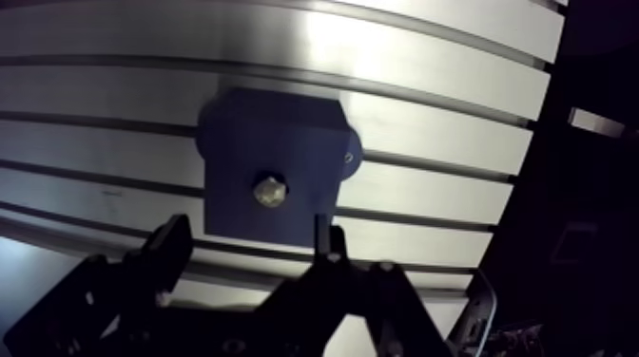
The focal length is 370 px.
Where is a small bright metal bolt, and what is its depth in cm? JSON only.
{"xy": [269, 191], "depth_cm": 19.1}
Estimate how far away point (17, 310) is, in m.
0.34
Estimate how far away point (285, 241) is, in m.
0.21
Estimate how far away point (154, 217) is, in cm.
28.7
